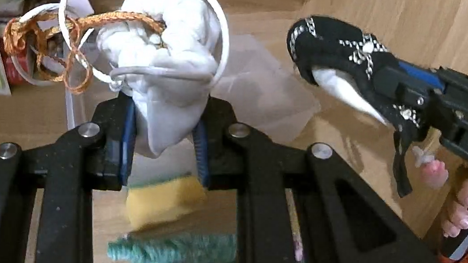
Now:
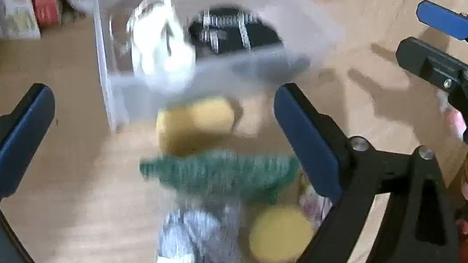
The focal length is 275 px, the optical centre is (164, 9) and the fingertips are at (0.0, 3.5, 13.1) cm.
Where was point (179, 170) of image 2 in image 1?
[148, 251]
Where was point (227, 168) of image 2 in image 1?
[194, 246]
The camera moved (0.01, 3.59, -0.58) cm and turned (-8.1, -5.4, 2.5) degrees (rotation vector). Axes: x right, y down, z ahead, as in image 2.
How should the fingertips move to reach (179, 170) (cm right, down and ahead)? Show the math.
Match in image 1: (148, 251)
Lens distortion: too large to triangulate
Estimated depth ~ 14.1 cm
Right of the camera ~ 0.9 cm
Down from the camera ~ 9.5 cm
From the fingertips = (right, down, depth) - fingertips = (0.9, 9.5, 14.1) - (0.0, 3.5, 13.1) = (0.9, 6.0, 1.0) cm
Is that point where the fingertips would close? no
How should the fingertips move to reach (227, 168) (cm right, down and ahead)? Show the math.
Match in image 1: (194, 246)
Lens distortion: too large to triangulate
Estimated depth ~ 15.1 cm
Right of the camera ~ 4.1 cm
Down from the camera ~ 10.2 cm
From the fingertips = (right, down, depth) - fingertips = (4.1, 10.2, 15.1) - (0.0, 3.5, 13.1) = (4.1, 6.7, 2.0) cm
Is that point where the fingertips would close? no
